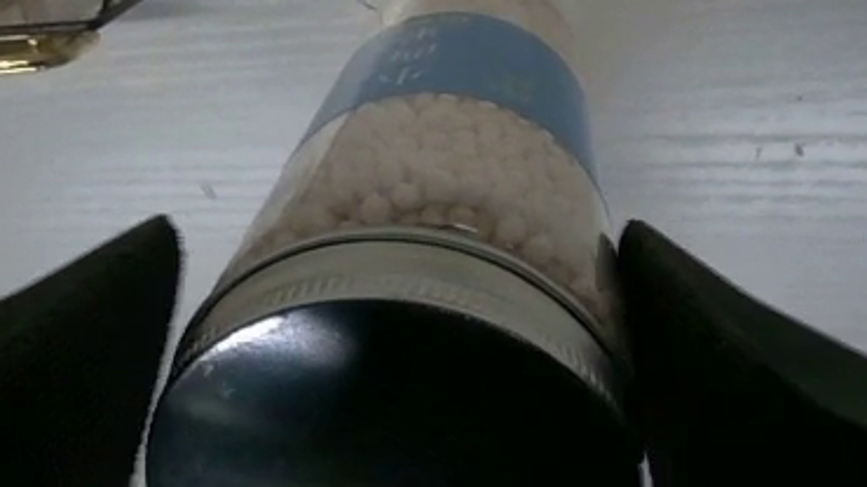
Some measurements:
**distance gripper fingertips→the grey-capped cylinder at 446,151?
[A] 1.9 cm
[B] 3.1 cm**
[B]

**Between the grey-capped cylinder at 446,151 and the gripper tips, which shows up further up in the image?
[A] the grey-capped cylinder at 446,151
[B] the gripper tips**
[A]

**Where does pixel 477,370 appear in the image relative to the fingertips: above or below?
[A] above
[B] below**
[B]

